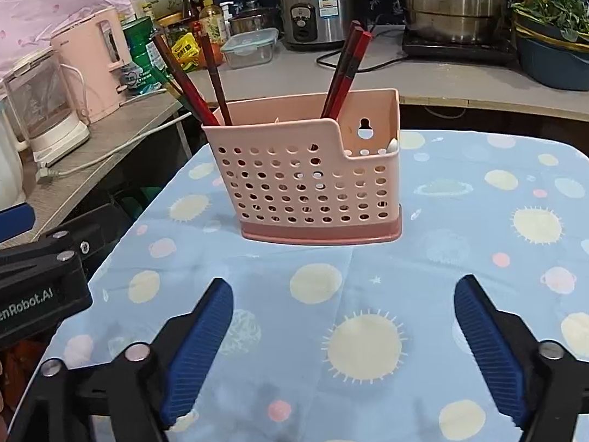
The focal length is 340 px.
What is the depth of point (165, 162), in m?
0.750
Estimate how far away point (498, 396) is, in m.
0.066
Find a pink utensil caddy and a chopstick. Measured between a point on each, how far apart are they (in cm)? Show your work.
Pink utensil caddy: at (303, 179), depth ≈ 31.6 cm
Chopstick: at (200, 110), depth ≈ 29.1 cm
Offset across the image ≈ 11.7 cm
Depth offset = 31.6 - 29.1 = 2.5 cm
Straight-line distance = √(offset across the image² + depth offset²) = √(11.7² + 2.5²) = 12.0 cm
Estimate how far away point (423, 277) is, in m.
0.309
